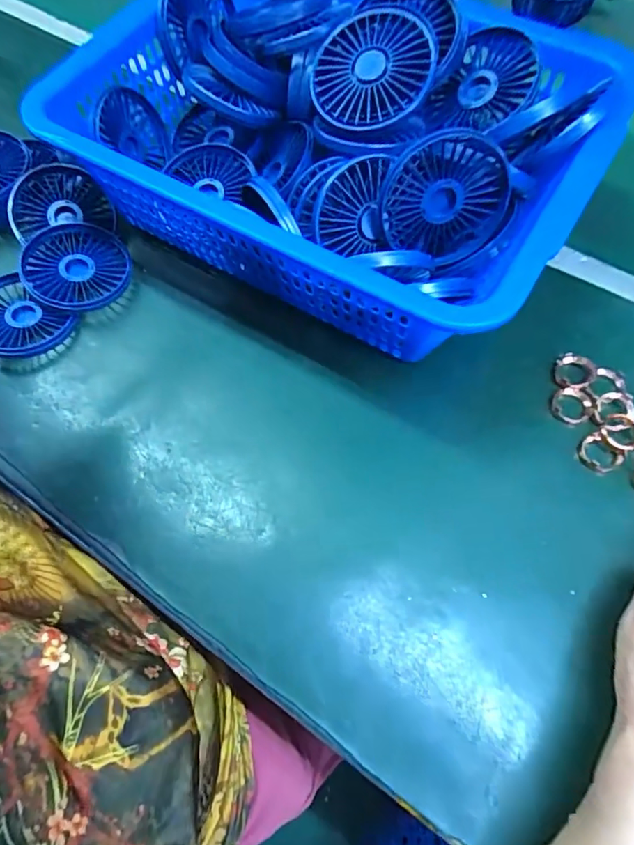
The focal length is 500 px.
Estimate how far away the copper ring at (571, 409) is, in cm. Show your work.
Endpoints: (549, 406), (593, 406)
Real size ≈ 3.4 cm
Apparent size = 593 - 549 = 44 px
Distance = focal length × real size / apparent size = 500 × 3.4 / 44 = 38.6 cm
